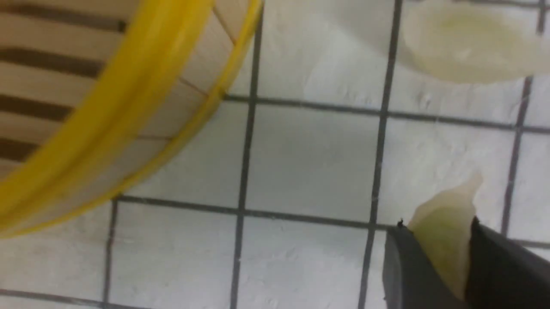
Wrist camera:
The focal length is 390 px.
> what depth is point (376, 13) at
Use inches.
Point (376, 13) has a depth from the camera of 5.3in.
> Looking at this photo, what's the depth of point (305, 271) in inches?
The estimated depth of point (305, 271) from the camera is 5.5in.
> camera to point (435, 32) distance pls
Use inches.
The estimated depth of point (435, 32) from the camera is 5.2in.
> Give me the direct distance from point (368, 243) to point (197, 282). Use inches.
Between point (368, 243) and point (197, 282), the distance is 2.5in.
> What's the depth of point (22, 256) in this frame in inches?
In camera coordinates, point (22, 256) has a depth of 5.7in.
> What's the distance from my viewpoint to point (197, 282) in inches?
From the viewpoint of this photo, point (197, 282) is 5.6in away.
